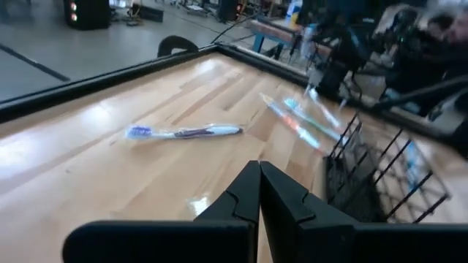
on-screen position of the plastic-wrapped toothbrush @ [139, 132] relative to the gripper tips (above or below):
above
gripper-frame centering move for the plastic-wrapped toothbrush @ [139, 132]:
left: 13.6 centimeters and down: 4.9 centimeters
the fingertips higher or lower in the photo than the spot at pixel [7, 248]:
higher
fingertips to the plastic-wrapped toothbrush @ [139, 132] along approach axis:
19.3 centimeters
